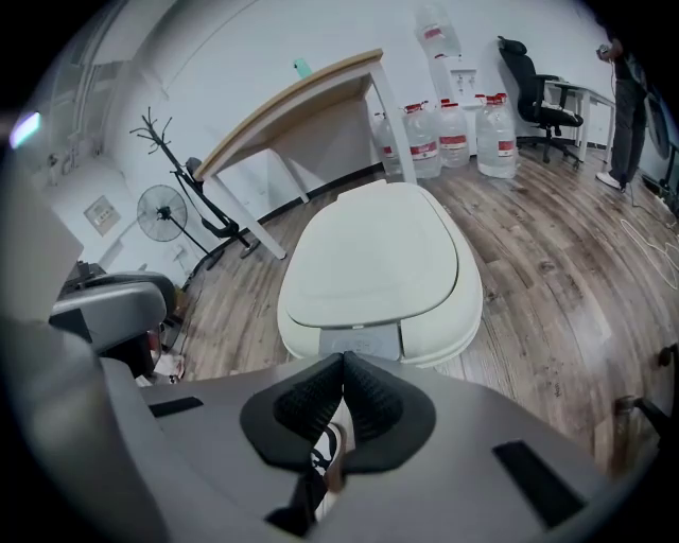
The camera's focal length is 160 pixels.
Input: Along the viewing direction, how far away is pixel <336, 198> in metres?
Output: The camera sees pixel <336, 198> at a depth of 1.60 metres.
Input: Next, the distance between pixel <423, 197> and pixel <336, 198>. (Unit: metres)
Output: The vector from pixel <423, 197> to pixel <336, 198> has a length of 1.56 metres.
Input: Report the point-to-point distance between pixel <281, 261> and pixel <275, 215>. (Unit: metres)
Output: A string stretched from pixel <281, 261> to pixel <275, 215> would measure 1.24 metres.
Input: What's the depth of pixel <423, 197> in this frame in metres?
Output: The scene depth at pixel <423, 197> is 0.21 metres.
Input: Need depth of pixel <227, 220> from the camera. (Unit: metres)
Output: From where the picture was taken, pixel <227, 220> is about 1.56 metres away.
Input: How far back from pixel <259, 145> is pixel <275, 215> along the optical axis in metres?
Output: Behind pixel <259, 145>, at a greater camera distance, sits pixel <275, 215>, by 1.05 metres.
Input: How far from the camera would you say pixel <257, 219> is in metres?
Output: Pixel <257, 219> sits 2.21 metres from the camera.
